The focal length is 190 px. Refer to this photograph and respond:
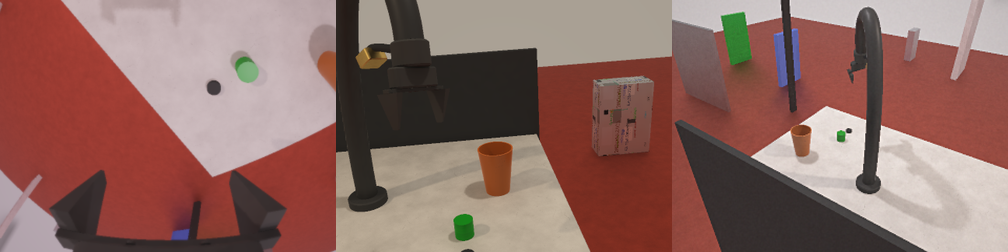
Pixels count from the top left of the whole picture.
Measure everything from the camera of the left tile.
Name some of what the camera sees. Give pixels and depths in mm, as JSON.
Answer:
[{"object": "cap", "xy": [213, 87], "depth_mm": 360}, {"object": "cylinder", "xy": [247, 69], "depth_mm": 299}]

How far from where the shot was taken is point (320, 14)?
231mm

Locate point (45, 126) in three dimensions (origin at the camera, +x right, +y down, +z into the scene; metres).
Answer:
(-1.212, 0.002, 1.640)

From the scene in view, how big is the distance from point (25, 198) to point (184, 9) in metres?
2.840

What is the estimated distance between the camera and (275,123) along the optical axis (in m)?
0.381

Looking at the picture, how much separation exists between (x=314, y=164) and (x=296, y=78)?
1.376 m

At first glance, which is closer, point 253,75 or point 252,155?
point 253,75

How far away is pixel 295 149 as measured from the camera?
119.9 cm

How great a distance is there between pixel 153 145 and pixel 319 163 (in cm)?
138.2

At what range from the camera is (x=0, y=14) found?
1.022 meters

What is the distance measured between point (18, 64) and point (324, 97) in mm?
1997

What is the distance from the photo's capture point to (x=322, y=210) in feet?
5.054

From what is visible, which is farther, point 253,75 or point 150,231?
point 150,231

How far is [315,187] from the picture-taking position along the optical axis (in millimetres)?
1369

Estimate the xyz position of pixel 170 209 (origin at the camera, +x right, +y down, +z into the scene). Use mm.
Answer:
(22, 910, 1952)

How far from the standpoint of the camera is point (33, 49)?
1.181m

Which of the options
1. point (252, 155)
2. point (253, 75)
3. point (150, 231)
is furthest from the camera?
point (150, 231)

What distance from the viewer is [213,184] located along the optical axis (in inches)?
62.10
